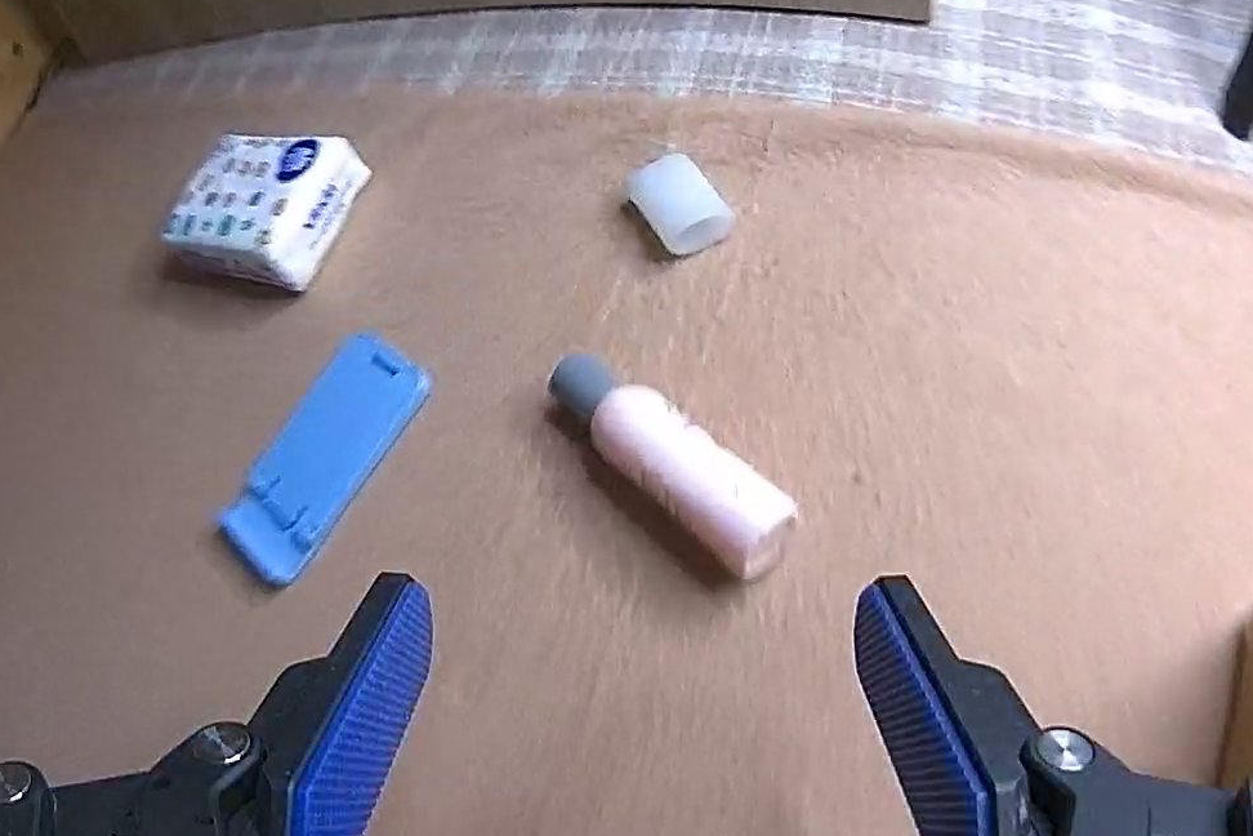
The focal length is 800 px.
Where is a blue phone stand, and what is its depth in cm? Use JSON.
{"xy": [321, 475], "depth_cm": 21.2}
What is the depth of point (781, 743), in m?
0.155
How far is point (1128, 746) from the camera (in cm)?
13.2
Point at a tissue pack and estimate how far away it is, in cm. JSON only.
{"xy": [266, 210], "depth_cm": 23.4}
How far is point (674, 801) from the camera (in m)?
0.156
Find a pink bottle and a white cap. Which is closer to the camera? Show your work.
Pink bottle: pixel (678, 471), depth: about 17.1 cm
White cap: pixel (678, 204), depth: about 21.0 cm
Depths: 17.1 < 21.0
Answer: pink bottle
